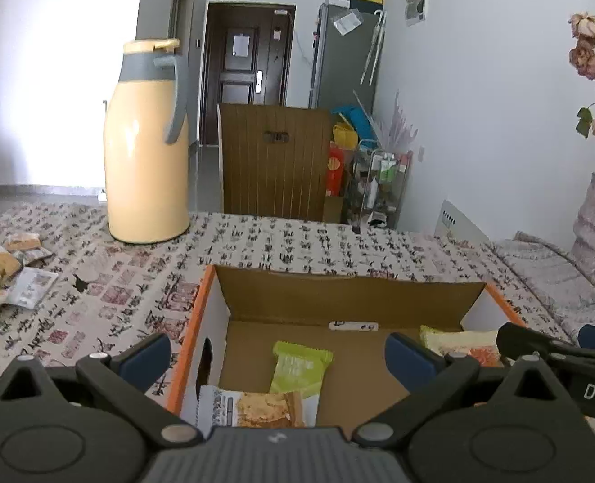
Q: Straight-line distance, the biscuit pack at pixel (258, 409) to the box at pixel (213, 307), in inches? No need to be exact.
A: 5 in.
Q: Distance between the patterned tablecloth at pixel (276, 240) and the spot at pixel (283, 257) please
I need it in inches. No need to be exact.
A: 2 in.
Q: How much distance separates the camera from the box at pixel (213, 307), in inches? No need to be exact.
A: 12 in.
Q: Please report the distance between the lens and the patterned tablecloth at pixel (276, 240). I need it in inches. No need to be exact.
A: 22 in.
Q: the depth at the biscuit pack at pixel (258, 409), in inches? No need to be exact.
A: 8 in.
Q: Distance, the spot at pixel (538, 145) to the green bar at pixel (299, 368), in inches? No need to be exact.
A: 42 in.
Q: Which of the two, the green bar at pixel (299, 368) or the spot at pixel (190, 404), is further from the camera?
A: The green bar at pixel (299, 368).
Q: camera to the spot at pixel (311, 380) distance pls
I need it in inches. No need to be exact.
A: 11 in.
